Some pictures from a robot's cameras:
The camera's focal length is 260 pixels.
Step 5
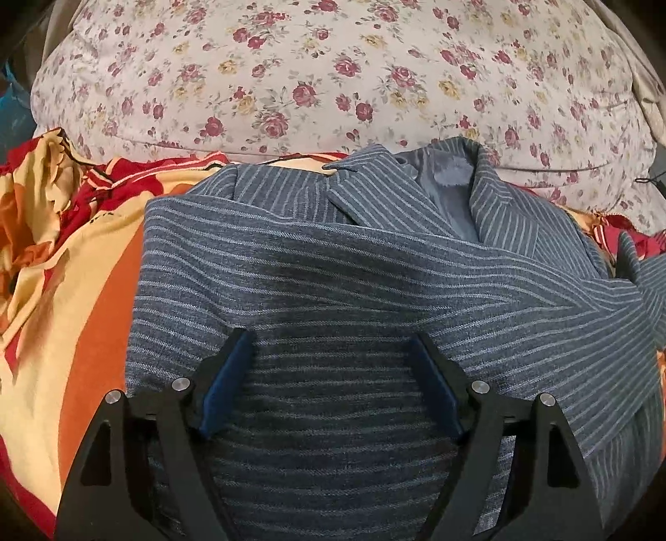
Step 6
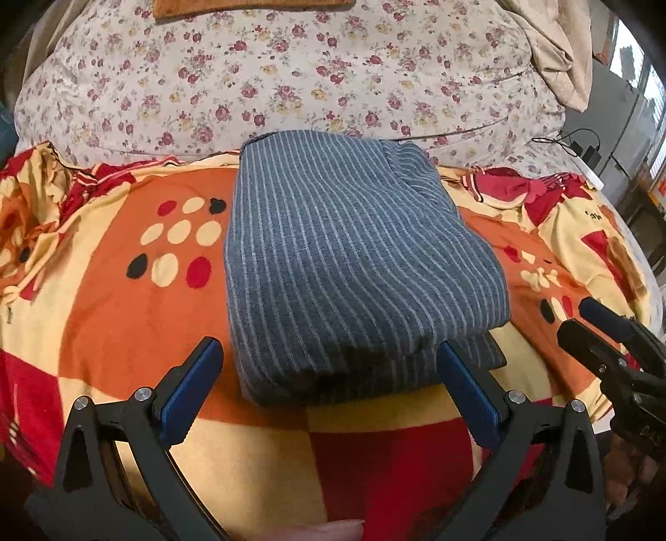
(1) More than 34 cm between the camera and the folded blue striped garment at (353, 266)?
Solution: Nope
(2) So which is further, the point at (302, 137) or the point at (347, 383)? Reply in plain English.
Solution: The farther one is the point at (302, 137).
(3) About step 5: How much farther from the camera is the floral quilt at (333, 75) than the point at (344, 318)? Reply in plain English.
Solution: 10.1 cm.
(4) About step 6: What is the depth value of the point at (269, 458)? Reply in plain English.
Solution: Somewhere near 13.1 cm.
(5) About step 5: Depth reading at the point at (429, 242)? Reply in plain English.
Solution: Roughly 14.1 cm from the viewpoint.
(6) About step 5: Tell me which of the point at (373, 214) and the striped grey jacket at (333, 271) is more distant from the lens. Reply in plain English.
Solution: That's the point at (373, 214).
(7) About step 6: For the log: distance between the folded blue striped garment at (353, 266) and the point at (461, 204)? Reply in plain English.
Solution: Close to 29.4 cm.
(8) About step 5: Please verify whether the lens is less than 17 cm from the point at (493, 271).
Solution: Yep
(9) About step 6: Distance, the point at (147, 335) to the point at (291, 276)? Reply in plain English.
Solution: The distance is about 13.1 cm.
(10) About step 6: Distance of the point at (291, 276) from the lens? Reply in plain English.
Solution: I'd say 15.8 cm.
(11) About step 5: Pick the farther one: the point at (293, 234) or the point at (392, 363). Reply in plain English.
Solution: The point at (293, 234) is more distant.
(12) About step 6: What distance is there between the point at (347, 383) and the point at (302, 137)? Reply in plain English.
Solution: Estimated: 29.5 cm.
